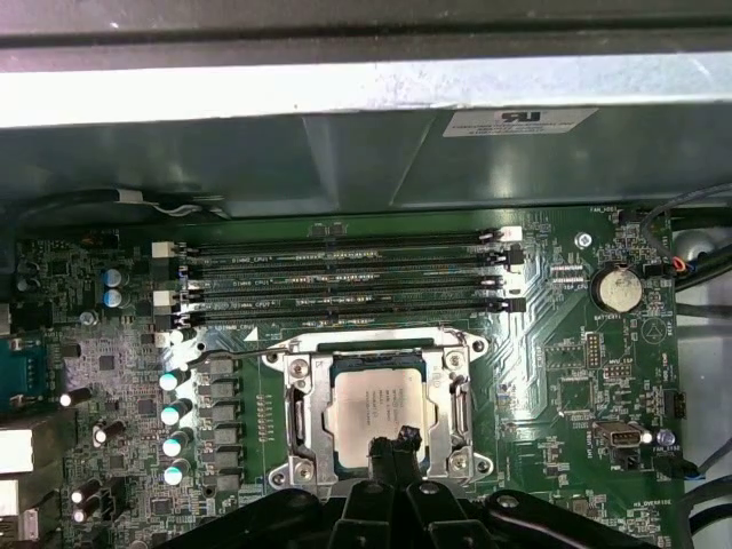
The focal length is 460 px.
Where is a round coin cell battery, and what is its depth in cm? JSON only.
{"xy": [618, 286], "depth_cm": 20.8}
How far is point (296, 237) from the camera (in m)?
0.209
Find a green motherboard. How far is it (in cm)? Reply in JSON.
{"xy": [549, 343], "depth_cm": 21.3}
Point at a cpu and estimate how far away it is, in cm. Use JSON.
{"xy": [383, 400], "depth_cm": 20.2}
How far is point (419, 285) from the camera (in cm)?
20.9
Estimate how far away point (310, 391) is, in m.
0.202
